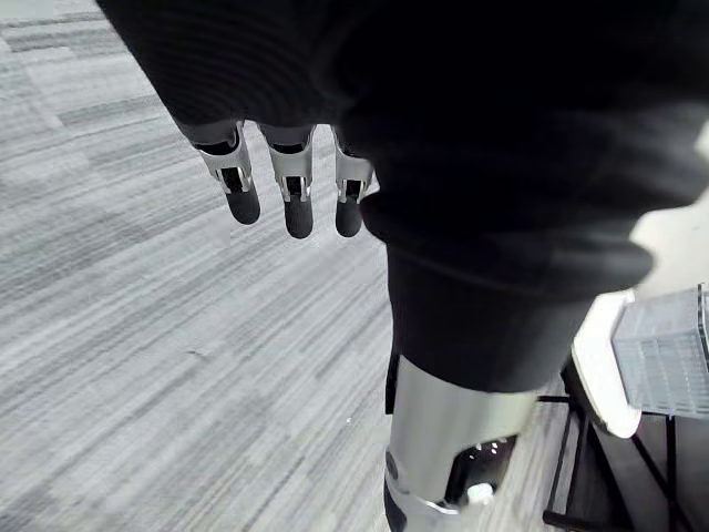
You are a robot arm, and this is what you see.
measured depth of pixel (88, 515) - 461 mm
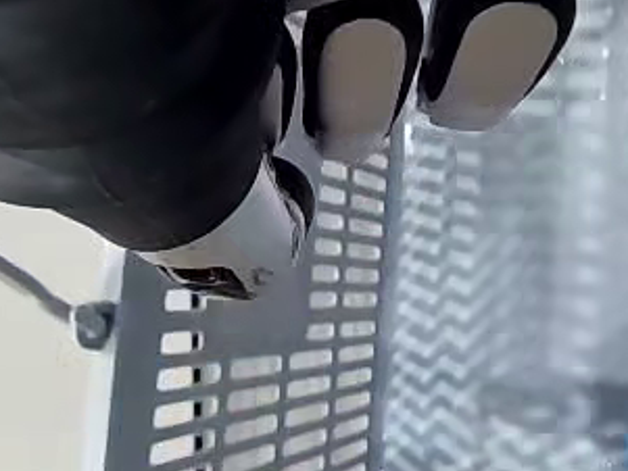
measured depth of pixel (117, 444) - 227 mm
